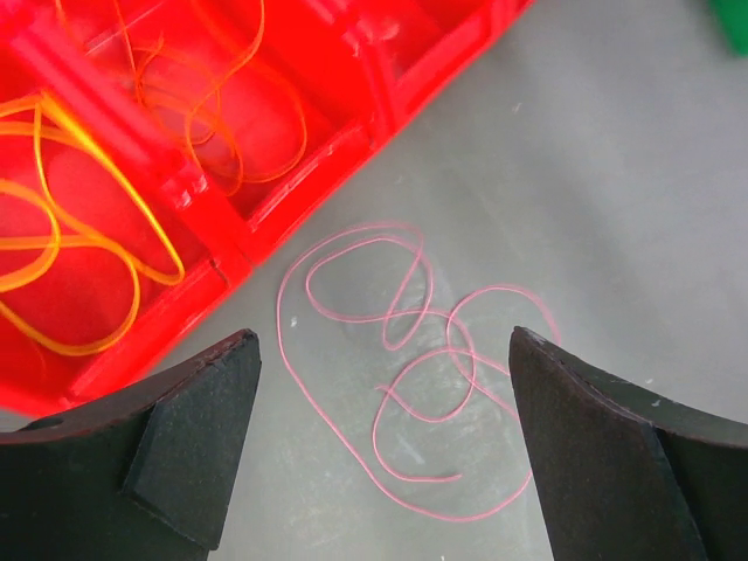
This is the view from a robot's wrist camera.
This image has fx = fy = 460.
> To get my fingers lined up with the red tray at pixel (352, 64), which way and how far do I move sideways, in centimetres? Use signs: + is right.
-1.8
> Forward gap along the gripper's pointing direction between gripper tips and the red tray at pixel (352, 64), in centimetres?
16.8
